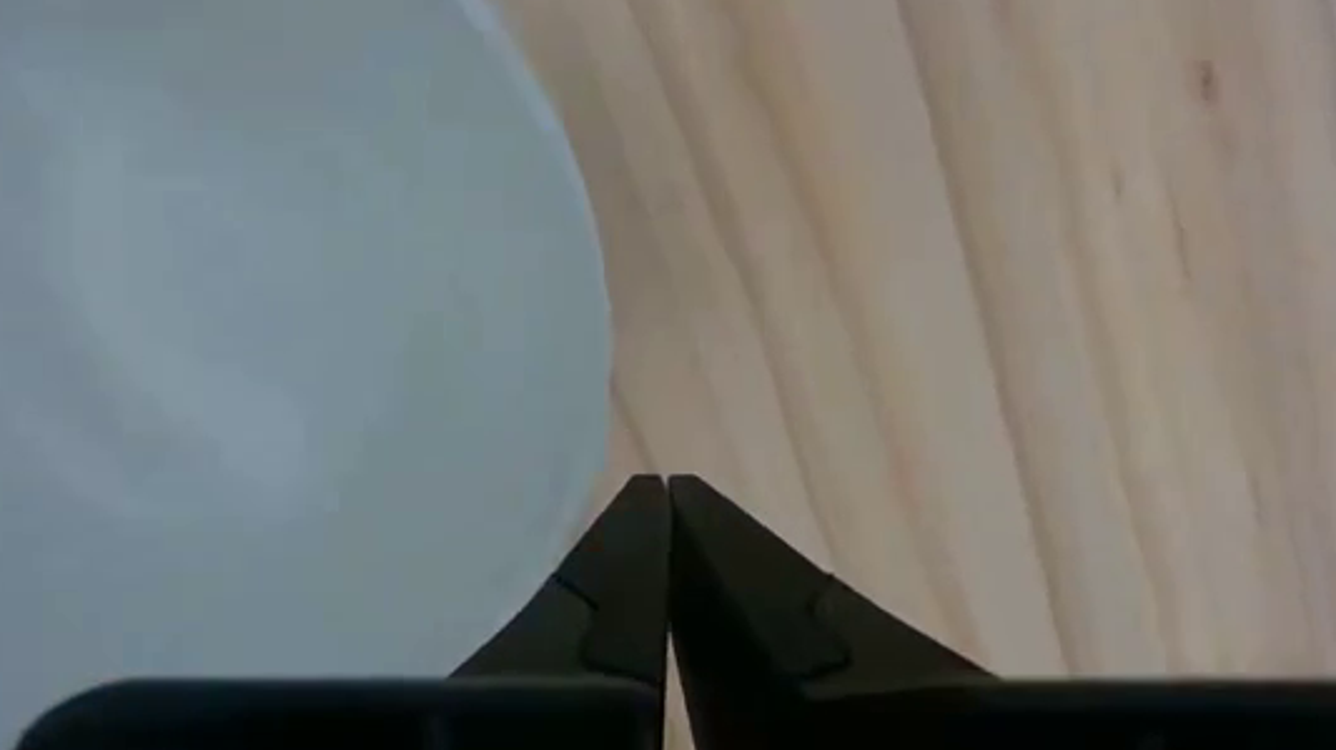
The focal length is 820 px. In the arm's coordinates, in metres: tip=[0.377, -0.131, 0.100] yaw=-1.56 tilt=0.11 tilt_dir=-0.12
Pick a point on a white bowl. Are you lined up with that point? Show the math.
White bowl: at (206, 314)
Where the gripper would land: (636, 342)
Error right in the picture ≈ -0.105 m
Error up in the picture ≈ 0.009 m
Picture right, in the arm's axes = (cos(yaw), sin(yaw)) = (cos(-1.56), sin(-1.56)) = (0.011, -1.000)
Picture up, in the arm's axes = (-sin(yaw), cos(yaw)) = (1.000, 0.011)
Move = error right × picture right + error up × picture up = -0.105 × (0.011, -1.000) + 0.009 × (1.000, 0.011) = (0.008, 0.105) m
Target = tip + move = (0.377, -0.131) + (0.008, 0.105) = (0.385, -0.026) m
Length of the move = √(0.008² + 0.105²) = 0.105 m
Lined up (within 0.02 m)? 0.105 ≥ 0.02, so no
